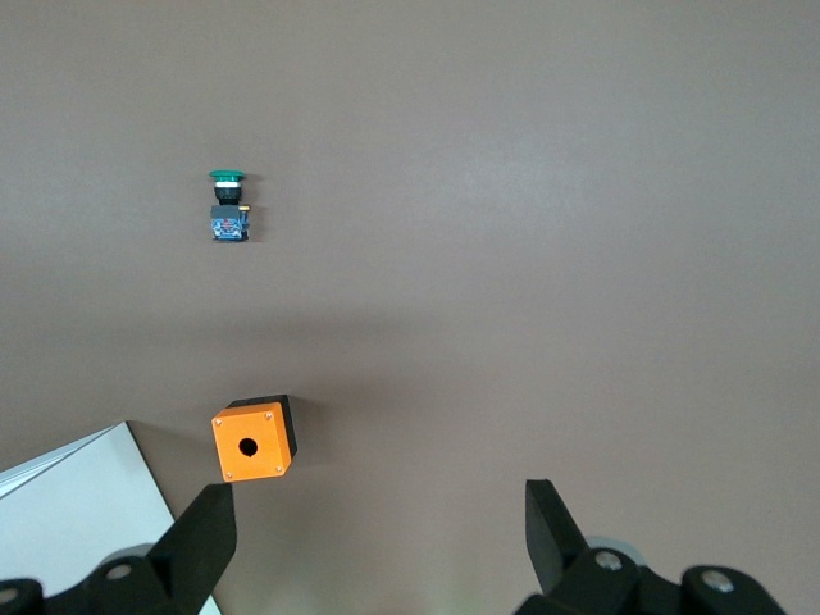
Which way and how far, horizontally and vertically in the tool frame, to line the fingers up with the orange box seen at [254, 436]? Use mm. 166 mm to the left and 130 mm down.
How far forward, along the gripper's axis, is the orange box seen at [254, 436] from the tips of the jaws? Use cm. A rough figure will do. 39 cm forward.
